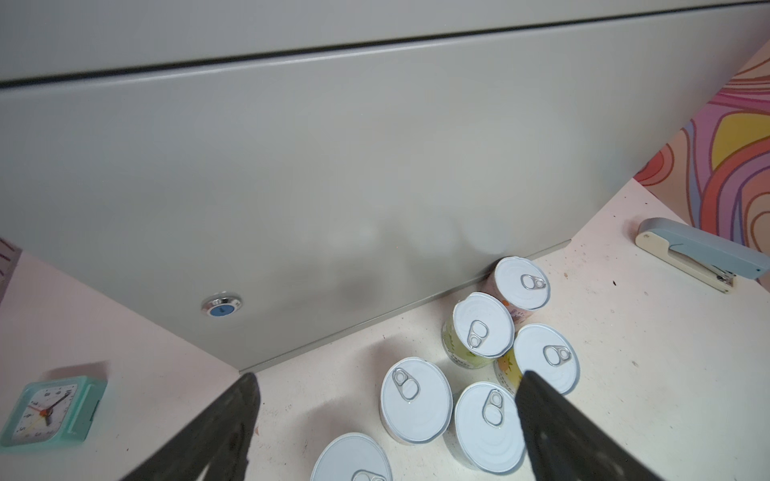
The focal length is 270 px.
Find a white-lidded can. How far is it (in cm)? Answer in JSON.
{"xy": [354, 458], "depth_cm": 24.9}
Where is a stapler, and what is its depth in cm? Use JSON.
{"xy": [696, 251], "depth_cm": 43.5}
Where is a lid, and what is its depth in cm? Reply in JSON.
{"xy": [415, 396], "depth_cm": 27.7}
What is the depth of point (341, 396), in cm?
32.8
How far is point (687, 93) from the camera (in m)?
0.241
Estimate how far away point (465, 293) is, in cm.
41.4
